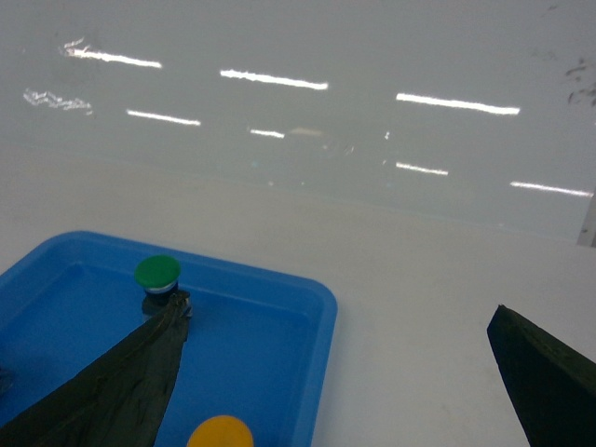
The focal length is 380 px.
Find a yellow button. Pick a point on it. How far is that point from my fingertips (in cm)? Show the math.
Where the fingertips would meet: at (340, 316), depth ≈ 10.1 cm
Yellow button: at (221, 432), depth ≈ 22.3 cm
Forward = object depth - fingertip depth = 22.3 - 10.1 = 12.2 cm
Right of the fingertips ≈ -6.1 cm
Down from the fingertips ≈ 9.7 cm
Total distance = √(forward² + right² + down²) = √(12.2² + (-6.1)² + 9.7²) = 16.7 cm
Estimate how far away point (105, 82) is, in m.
0.605
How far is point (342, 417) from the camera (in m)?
0.316
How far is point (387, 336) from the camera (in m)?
0.384
